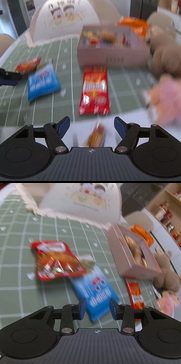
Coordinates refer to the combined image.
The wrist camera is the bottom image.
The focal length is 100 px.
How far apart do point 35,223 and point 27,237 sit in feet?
0.22

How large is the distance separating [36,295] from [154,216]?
1.52 meters

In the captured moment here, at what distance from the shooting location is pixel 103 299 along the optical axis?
8.59 inches

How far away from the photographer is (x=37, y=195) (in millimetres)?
331

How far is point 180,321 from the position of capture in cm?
76.2

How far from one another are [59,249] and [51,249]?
0.02 m

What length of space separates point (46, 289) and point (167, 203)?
1805 millimetres

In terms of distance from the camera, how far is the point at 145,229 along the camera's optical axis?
3.580 feet

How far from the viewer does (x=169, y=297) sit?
1.047ft

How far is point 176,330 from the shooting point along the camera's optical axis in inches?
1.75

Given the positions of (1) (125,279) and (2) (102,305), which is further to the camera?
(1) (125,279)

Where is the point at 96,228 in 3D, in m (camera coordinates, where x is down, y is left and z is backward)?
(-0.181, -0.022, -0.389)

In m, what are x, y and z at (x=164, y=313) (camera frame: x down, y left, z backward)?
(0.150, -0.276, -0.296)

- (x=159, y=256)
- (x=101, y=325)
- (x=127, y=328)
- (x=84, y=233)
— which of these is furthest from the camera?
(x=159, y=256)

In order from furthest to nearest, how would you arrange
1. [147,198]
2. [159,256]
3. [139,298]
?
[147,198], [159,256], [139,298]

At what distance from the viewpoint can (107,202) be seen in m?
0.38

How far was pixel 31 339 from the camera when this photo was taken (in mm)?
47

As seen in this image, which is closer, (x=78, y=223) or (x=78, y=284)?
(x=78, y=284)

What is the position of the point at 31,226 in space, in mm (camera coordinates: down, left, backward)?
(-131, 168, -241)

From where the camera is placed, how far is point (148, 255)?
416 millimetres

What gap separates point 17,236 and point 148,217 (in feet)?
4.77

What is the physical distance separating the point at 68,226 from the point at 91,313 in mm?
271
